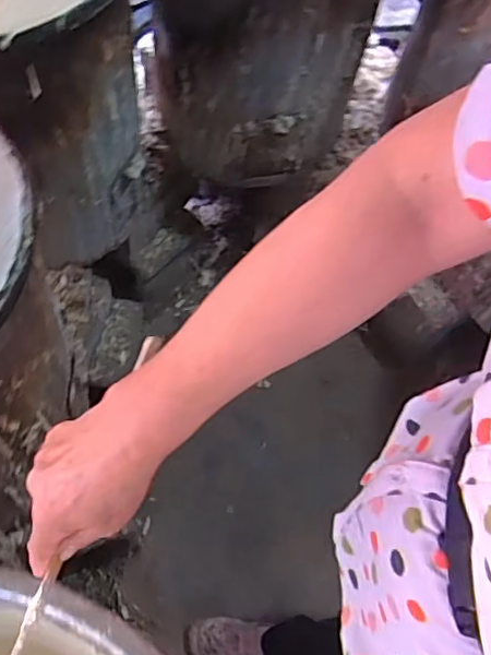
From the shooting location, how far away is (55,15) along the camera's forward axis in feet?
2.22

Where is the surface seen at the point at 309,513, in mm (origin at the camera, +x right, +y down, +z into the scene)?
(120, 394, 1314)

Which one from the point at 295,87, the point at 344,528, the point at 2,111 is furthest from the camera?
the point at 295,87

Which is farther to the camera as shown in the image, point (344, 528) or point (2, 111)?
point (2, 111)

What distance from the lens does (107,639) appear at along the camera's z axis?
1.666 ft

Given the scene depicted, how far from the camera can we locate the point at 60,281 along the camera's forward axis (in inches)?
41.43

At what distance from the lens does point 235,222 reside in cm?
152.8

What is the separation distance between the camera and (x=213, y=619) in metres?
1.13

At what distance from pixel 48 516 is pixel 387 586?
0.23 meters

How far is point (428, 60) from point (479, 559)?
0.93m

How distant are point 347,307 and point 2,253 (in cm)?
31.3

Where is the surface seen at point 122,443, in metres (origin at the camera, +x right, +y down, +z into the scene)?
(-0.074, 0.069, 0.353)

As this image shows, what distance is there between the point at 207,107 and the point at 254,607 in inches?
36.70

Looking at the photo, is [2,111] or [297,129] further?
[297,129]

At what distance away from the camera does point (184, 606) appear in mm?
1165

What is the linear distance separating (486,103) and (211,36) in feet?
2.48

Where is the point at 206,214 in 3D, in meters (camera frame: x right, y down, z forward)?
(-0.112, -0.273, 1.558)

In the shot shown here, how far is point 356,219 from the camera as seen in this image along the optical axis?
12.93 inches

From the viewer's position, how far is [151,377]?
365mm

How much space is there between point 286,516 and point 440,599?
954 mm

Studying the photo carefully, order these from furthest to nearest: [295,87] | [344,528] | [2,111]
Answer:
[295,87] > [2,111] > [344,528]

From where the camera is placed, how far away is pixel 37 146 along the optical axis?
81.9 centimetres
